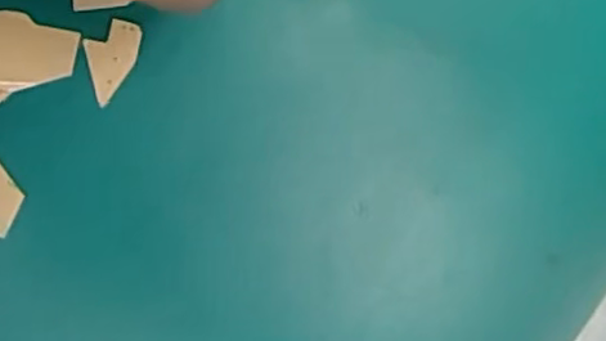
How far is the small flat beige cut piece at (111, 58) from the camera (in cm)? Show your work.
Opposite edges: (140, 28), (94, 95)
Actual span ≈ 2.6 cm
Span in the image = √((140 - 94)² + (95 - 28)²) = 81 px
Focal length ≈ 820 px
Distance from the camera = focal length · actual span / span in the image = 820 · 2.6 / 81 = 26.3 cm
